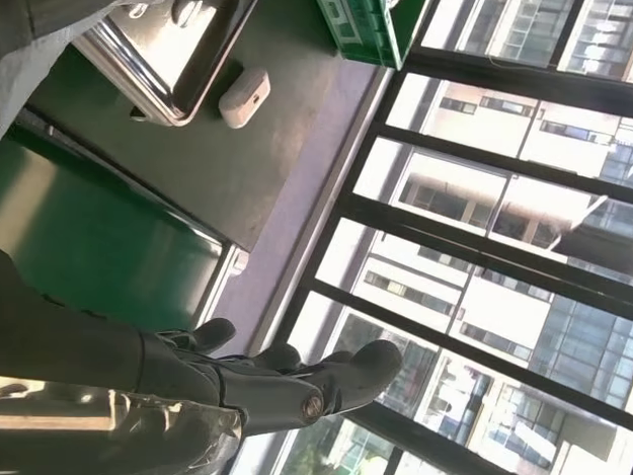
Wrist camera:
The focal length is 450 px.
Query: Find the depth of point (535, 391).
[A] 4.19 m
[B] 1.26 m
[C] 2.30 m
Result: C
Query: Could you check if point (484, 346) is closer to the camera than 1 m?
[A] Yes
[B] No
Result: B
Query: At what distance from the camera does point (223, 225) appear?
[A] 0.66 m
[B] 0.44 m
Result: A
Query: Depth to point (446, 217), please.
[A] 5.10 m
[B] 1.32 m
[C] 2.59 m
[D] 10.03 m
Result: C
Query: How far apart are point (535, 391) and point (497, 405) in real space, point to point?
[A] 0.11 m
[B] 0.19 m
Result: B
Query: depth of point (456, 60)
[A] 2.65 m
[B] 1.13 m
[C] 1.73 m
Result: A
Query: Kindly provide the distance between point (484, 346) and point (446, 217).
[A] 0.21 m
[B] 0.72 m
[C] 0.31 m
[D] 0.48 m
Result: B
